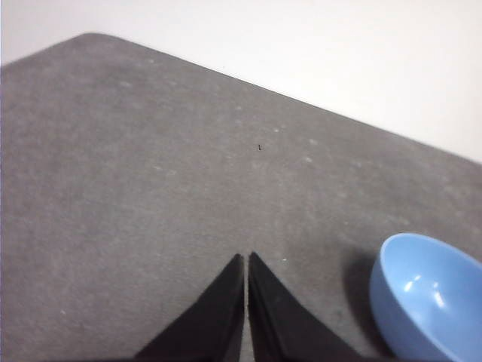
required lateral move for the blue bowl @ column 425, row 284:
right
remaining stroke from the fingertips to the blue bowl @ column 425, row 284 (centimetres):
15.6
